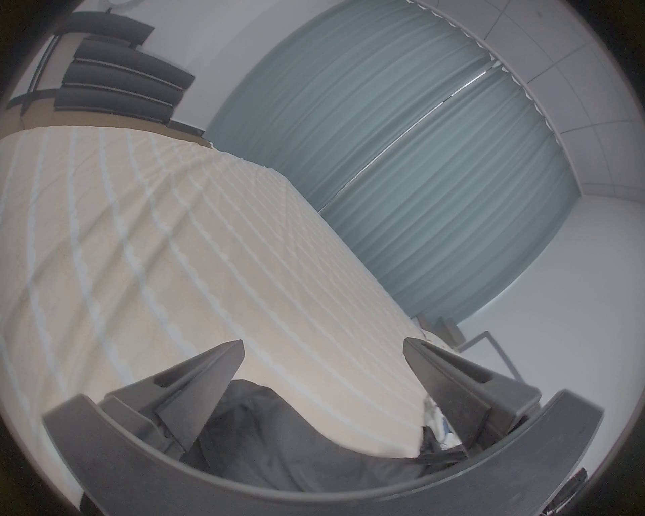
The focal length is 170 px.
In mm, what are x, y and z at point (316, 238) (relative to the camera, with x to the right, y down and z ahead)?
(-23, -88, 787)

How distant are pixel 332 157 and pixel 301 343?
140.8cm

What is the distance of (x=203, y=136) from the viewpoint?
5.025ft

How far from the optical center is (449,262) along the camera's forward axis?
1.295m

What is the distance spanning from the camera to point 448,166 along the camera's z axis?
1.095 meters

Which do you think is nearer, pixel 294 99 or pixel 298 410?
pixel 298 410

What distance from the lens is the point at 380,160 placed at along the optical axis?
1224 millimetres

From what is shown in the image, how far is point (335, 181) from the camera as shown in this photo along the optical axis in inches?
53.58

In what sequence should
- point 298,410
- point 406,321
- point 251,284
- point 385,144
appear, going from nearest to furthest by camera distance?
point 298,410 → point 251,284 → point 406,321 → point 385,144

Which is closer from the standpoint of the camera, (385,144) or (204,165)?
(204,165)

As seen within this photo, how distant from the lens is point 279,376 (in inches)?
9.11

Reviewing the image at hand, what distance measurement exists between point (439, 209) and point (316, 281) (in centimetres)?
126.3

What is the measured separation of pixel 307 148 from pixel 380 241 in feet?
3.287

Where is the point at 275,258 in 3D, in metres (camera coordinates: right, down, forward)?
(-0.119, 0.001, 0.440)

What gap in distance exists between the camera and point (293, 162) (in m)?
1.401

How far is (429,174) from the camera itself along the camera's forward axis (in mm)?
1157

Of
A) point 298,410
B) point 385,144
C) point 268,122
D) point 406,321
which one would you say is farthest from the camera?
point 268,122

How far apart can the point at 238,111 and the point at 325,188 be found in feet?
4.262

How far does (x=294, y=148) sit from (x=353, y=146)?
1.690 feet

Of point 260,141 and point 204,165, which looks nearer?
point 204,165

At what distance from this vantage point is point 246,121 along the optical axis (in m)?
1.385

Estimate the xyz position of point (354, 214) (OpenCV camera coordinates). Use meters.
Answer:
(0.271, -0.353, 1.399)

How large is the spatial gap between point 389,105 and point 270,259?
1547 mm
